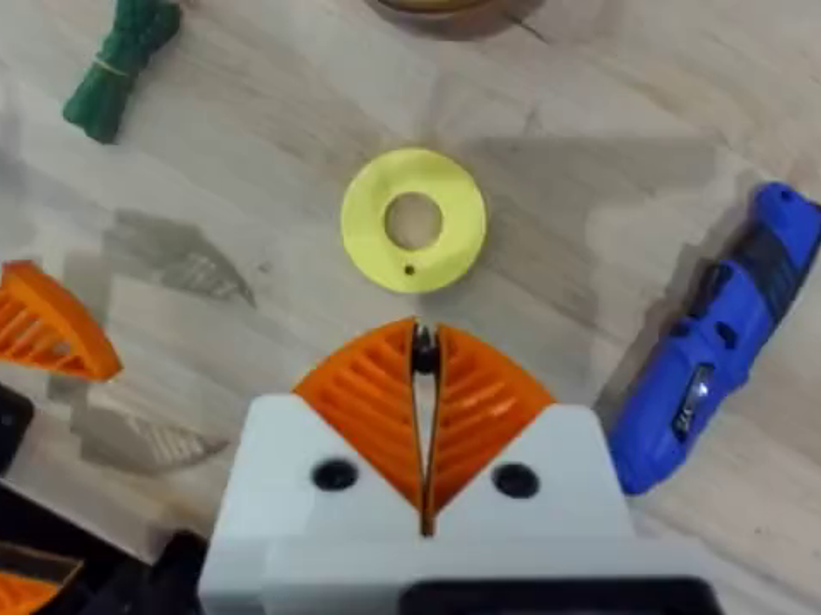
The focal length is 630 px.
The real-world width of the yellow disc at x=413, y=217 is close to 9 centimeters.
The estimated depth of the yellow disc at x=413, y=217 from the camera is 39 centimeters.
